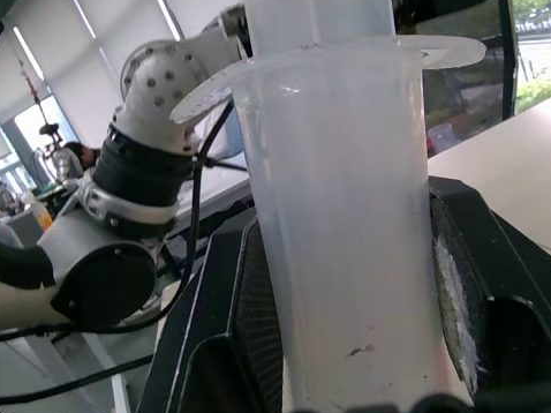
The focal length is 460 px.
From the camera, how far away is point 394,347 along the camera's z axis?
3.26 inches

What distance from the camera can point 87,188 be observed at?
310mm

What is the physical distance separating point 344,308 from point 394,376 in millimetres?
17

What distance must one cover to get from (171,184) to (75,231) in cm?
6.8

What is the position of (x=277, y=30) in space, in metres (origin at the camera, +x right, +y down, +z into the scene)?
(0.000, -0.032, 0.081)

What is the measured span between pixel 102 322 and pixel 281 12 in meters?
0.282

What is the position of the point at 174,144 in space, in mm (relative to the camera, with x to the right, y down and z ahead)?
(-64, -39, 293)

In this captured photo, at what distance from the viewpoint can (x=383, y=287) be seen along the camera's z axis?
8.0 centimetres

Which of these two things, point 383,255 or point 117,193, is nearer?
point 383,255

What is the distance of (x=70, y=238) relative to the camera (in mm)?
301

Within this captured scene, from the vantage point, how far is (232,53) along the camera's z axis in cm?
27.1

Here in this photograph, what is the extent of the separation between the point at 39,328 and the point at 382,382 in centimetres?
28.5

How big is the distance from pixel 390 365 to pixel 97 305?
0.865 feet

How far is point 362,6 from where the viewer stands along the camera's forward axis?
0.078m

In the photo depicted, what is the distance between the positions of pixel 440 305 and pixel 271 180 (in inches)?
1.53

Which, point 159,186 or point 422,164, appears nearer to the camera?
point 422,164

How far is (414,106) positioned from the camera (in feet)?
0.252

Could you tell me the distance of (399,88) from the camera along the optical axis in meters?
0.074

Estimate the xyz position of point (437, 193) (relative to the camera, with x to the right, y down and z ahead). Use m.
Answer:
(0.029, -0.002, 0.079)

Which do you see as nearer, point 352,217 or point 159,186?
point 352,217

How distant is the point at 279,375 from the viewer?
7.9 cm
